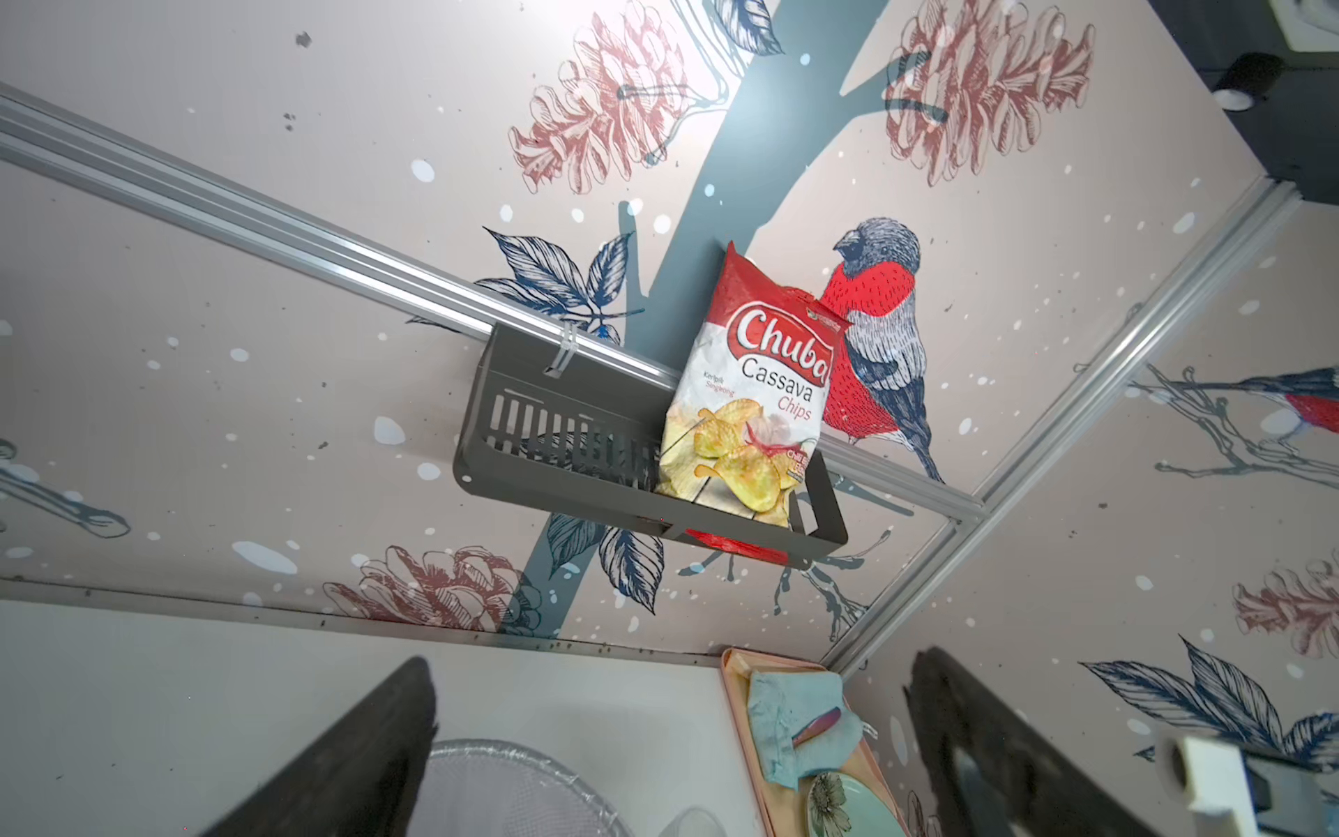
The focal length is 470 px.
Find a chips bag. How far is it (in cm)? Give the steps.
Pixel: (746, 411)
Opposite edges: (716, 508), (787, 287)
Apparent size = sqrt((787 - 716)^2 + (508 - 287)^2) = 232 px
Physical size ≈ 22.5 cm
Distance = focal length * physical size / apparent size = 470 * 22.5 / 232 = 45.6 cm
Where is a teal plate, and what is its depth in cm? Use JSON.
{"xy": [844, 806], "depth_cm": 68.5}
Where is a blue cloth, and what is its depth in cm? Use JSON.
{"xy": [788, 699], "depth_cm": 78.4}
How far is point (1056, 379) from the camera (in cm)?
69.8
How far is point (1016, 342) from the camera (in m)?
0.65
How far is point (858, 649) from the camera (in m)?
0.91
